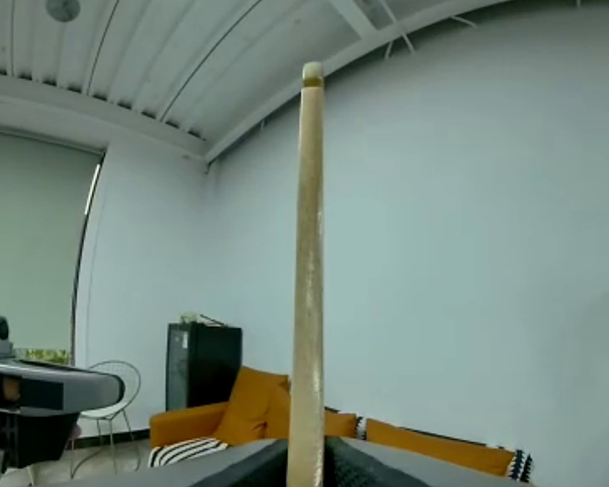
Pixel (169, 313) sits 1.89 m from the camera.
As the crow flies, pixel (377, 101) to pixel (94, 179) is 2.18 m.
The front-to-back separation from pixel (377, 101) back to pixel (94, 179) is 0.58 m.
Of the two, pixel (383, 96) and pixel (501, 128), the farther is pixel (383, 96).
